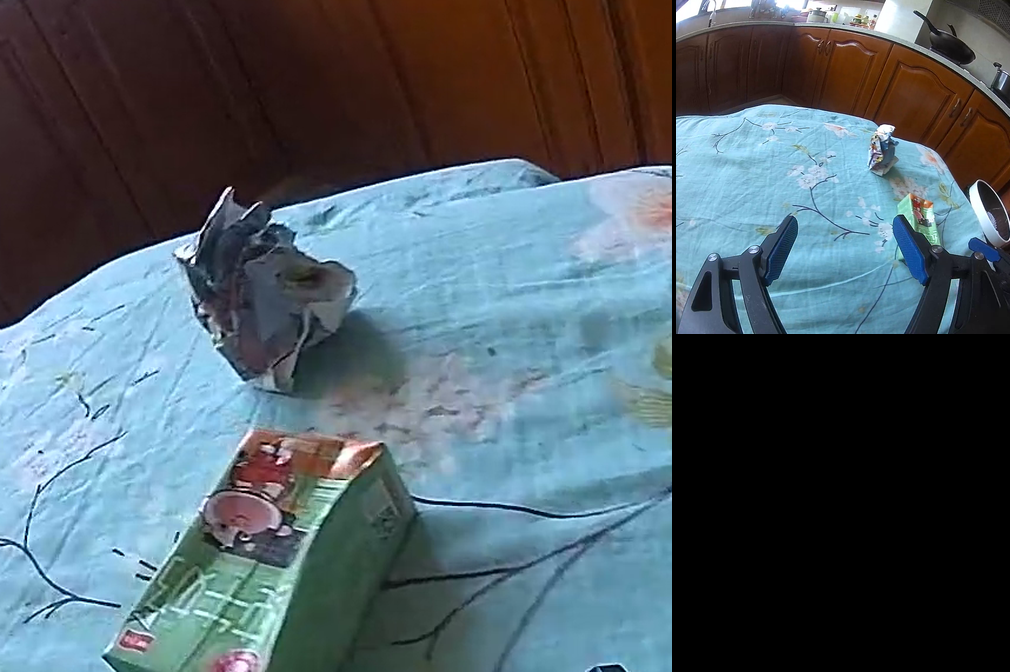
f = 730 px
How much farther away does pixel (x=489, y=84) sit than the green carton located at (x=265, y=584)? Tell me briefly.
It's 31.1 inches farther away.

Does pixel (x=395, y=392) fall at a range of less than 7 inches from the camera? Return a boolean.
False

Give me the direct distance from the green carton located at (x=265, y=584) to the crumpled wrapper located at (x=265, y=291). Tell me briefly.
roughly 5.1 inches

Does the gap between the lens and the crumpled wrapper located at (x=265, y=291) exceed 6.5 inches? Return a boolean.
True

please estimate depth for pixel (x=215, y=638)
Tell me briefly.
It's about 6.2 inches away.

